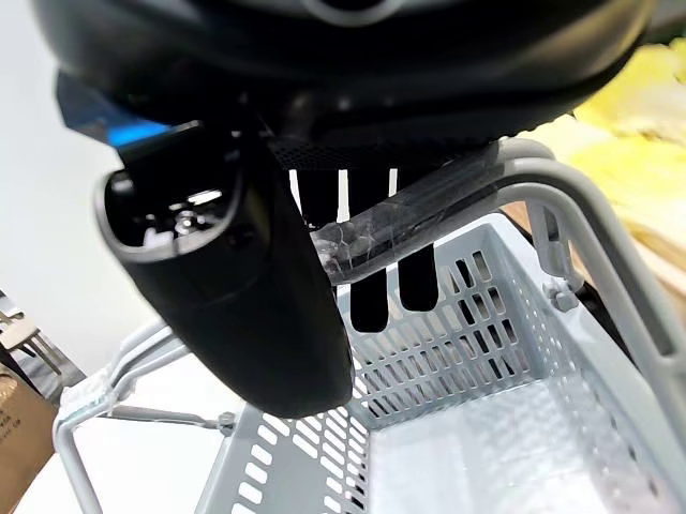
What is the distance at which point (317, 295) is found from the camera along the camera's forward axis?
0.069 m

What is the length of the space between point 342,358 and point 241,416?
19.3 cm

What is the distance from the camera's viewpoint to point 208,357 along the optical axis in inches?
2.58

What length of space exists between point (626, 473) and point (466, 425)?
0.576ft

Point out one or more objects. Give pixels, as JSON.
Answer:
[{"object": "handle", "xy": [450, 192]}]

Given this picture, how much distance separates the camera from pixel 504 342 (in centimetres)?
30.6

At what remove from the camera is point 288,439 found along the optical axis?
10.72 inches

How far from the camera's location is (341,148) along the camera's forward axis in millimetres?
68

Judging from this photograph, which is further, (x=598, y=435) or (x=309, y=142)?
(x=598, y=435)

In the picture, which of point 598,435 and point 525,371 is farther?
point 525,371

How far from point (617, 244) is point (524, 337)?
26.2 cm

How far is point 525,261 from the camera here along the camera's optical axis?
0.220m

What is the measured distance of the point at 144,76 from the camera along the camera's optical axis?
1.85 inches

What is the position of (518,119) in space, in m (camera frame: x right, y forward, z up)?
(0.033, 0.060, 0.027)

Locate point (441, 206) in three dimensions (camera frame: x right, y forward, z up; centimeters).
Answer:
(2.4, 7.8, 1.5)

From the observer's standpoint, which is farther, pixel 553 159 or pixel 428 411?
pixel 428 411

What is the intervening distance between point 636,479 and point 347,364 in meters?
0.170

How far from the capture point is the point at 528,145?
7.5 cm
